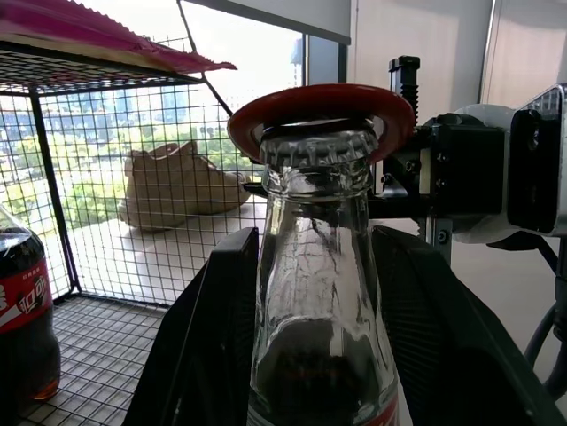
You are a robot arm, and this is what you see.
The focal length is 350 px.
Checking: how far is the point at (291, 299) from my camera right now?
It's about 3.6 in away.
Say the depth of the point at (199, 295).
Around 2.8 in.
dist the point at (307, 213) to the point at (346, 184)?
It comes to 0.5 in.
How far into the scene is the point at (152, 220), counting from the camera?
I'd estimate 20.8 in.
Give the depth of the point at (405, 116) relative to the camera.
The depth is 3.0 in.
